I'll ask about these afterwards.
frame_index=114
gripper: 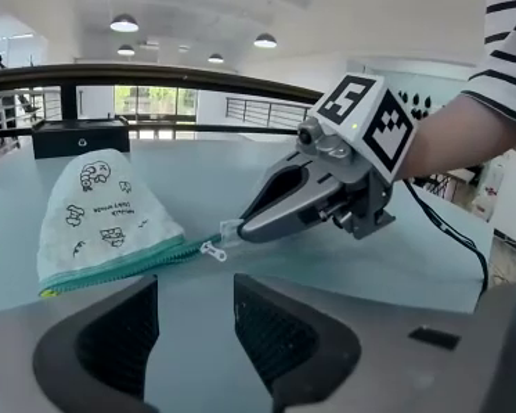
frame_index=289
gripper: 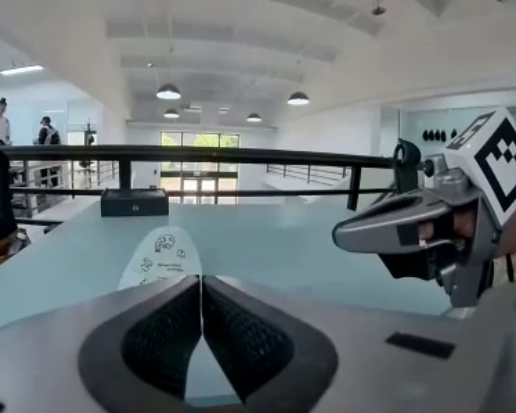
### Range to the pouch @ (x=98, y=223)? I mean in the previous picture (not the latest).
The pouch @ (x=98, y=223) sits about 164 millimetres away.

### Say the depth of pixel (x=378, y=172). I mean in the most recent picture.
Maybe 3759 millimetres.

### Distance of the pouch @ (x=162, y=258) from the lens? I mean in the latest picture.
Its depth is about 376 millimetres.

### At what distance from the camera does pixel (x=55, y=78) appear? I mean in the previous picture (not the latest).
I'd estimate 396 millimetres.

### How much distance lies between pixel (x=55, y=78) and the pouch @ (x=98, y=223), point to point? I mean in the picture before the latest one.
Estimated: 698 millimetres.

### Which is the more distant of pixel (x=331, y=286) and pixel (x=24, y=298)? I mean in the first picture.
Pixel (x=331, y=286) is further away.

